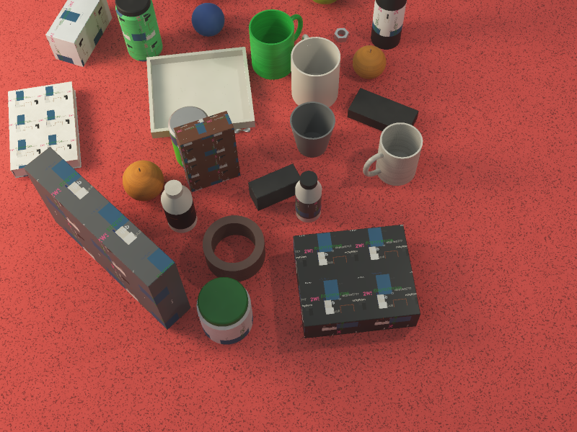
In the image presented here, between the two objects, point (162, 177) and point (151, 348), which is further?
point (162, 177)

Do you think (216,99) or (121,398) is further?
(216,99)

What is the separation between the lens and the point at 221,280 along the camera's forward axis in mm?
1315

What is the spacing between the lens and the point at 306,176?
4.512 feet

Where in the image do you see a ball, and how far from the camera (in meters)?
[208,19], 1.613 meters

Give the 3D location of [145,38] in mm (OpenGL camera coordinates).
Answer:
(-277, 343, -1575)

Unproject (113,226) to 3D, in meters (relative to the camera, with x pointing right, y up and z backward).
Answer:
(-0.269, -0.016, -1.255)

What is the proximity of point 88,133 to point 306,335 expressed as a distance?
0.585m

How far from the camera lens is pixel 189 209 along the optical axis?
1406 millimetres

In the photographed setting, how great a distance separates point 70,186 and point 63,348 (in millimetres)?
283

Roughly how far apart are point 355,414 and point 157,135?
25.15 inches

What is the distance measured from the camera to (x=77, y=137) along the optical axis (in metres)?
1.551

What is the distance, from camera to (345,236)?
4.558ft

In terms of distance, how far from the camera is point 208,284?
1.312 m

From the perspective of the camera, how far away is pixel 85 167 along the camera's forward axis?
1.530m

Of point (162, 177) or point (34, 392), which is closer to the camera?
point (34, 392)

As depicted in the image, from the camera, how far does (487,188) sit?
1497 mm

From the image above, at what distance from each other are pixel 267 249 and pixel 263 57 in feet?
1.246
